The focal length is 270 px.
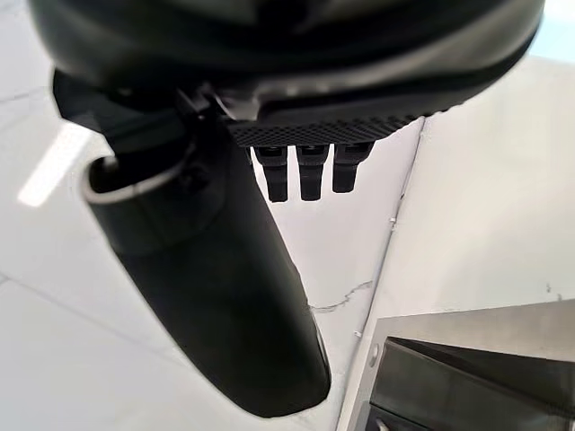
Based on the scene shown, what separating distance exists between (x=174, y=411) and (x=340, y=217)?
440 millimetres

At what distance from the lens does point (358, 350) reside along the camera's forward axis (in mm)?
456

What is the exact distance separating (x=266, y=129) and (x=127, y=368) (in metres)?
0.56

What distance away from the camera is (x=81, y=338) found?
47.8 centimetres

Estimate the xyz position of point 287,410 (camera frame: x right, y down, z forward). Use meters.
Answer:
(-0.001, 0.051, 0.072)

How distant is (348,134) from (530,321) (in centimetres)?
12.0

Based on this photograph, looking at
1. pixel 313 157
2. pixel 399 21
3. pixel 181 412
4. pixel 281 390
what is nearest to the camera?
pixel 399 21

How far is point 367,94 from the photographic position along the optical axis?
5.1cm

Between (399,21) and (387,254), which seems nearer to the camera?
(399,21)

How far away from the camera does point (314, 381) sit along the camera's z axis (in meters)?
0.07

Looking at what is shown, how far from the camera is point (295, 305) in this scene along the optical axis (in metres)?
0.07

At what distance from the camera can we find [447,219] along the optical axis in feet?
1.51

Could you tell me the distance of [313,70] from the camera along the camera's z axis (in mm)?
46

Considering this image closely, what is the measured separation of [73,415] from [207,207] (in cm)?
61.8

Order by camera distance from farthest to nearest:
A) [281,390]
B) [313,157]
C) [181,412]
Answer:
[181,412] > [313,157] > [281,390]

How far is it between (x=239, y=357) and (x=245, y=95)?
5.5cm

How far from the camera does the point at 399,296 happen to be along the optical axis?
438 mm

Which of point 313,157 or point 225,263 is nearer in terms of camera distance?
point 225,263

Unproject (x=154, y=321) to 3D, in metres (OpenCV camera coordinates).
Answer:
(-0.246, 0.184, 0.490)

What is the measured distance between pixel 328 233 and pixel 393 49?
1.616 ft

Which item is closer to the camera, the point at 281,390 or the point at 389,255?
the point at 281,390

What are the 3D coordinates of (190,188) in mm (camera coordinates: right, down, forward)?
(-18, -6, 49)

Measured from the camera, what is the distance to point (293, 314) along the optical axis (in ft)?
0.22
